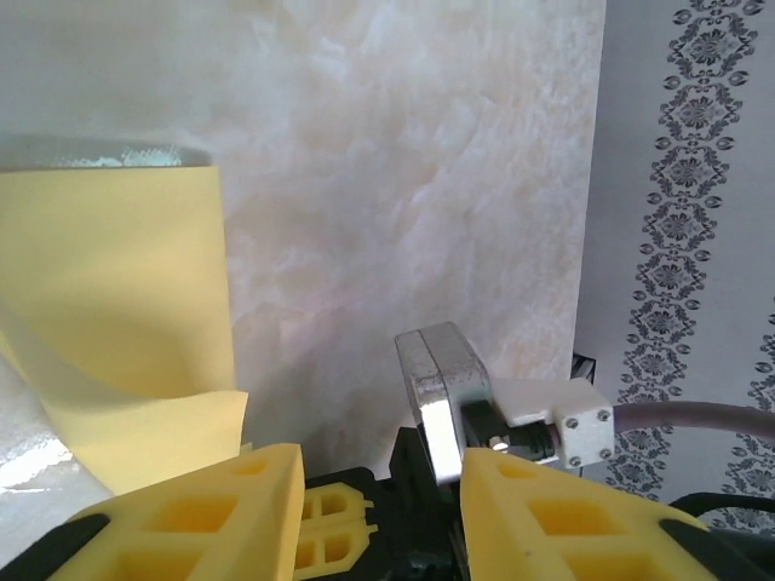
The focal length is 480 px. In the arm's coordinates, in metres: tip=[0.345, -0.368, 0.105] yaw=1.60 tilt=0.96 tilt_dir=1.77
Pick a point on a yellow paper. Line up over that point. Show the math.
Yellow paper: at (116, 329)
Going straight down, the gripper lands at: (146, 355)
Offset right in the picture ~ -0.007 m
Offset up in the picture ~ 0.010 m
Picture right, in the arm's axes = (cos(yaw), sin(yaw)) = (cos(1.60), sin(1.60)) = (-0.029, 1.000)
Picture up, in the arm's axes = (-sin(yaw), cos(yaw)) = (-1.000, -0.029)
Move = offset right * picture right + offset up * picture up = -0.007 * (-0.029, 1.000) + 0.010 * (-1.000, -0.029) = (-0.010, -0.007) m
New position = tip + move = (0.345, -0.368) + (-0.010, -0.007) = (0.335, -0.375) m
Distance to move = sqrt((-0.010)**2 + (-0.007)**2) = 0.012 m
Lined up already (within 0.02 m)? 0.012 < 0.02, so yes
